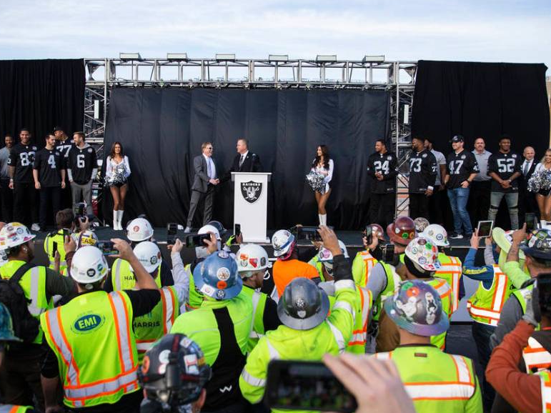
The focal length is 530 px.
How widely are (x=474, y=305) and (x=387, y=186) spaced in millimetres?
6186

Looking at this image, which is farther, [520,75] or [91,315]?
[520,75]

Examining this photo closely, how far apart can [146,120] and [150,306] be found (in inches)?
356

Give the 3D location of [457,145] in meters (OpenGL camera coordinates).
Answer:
(3.47, 1.16, -10.16)

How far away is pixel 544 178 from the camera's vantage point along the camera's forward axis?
9.94 metres

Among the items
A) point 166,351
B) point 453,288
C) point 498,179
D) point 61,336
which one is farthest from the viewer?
point 498,179

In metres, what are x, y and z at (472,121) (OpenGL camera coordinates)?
(4.24, 1.84, -11.54)

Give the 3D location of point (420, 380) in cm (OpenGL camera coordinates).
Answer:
(60, -73, -220)

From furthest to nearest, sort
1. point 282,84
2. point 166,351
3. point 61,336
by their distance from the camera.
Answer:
point 282,84, point 61,336, point 166,351

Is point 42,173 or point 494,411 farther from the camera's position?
point 42,173

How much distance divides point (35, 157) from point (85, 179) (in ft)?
3.46

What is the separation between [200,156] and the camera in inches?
421

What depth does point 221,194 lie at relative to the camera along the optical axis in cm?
1154

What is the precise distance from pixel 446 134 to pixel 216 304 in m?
9.67

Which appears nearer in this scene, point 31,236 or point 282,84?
point 31,236

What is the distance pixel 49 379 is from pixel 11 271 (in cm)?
121

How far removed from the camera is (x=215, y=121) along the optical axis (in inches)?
455

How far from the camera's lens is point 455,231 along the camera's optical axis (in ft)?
33.6

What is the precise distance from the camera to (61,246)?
529cm

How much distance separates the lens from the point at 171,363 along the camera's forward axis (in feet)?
5.64

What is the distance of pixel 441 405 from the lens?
7.25 ft

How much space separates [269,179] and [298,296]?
884cm

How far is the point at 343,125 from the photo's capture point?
37.7ft
